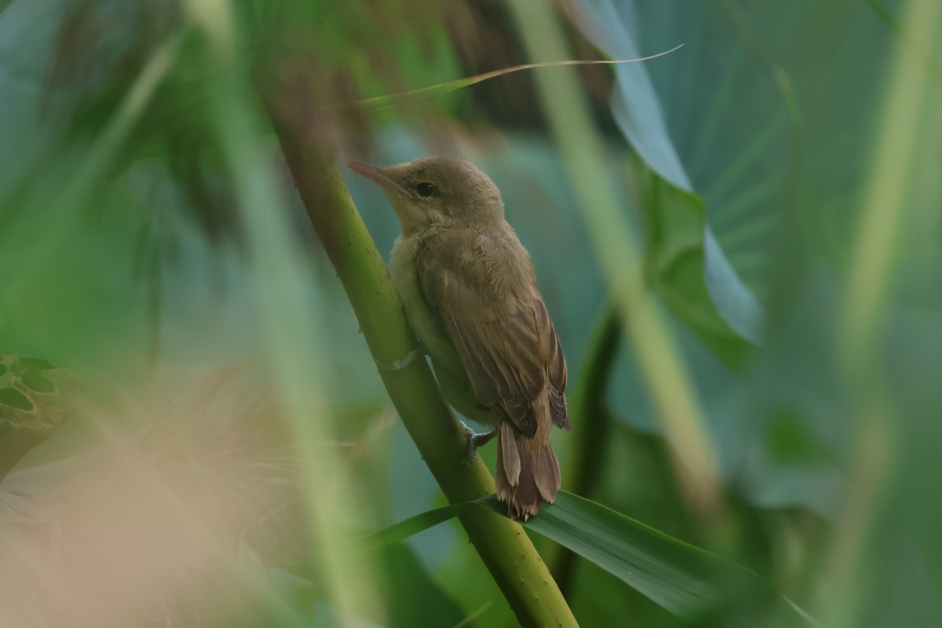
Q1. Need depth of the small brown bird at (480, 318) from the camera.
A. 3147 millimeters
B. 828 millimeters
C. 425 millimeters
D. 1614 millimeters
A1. C.

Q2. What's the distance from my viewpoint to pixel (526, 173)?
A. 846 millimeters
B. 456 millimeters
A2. B.

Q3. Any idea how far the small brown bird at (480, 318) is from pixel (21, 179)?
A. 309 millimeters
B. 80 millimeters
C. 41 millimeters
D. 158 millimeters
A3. D.

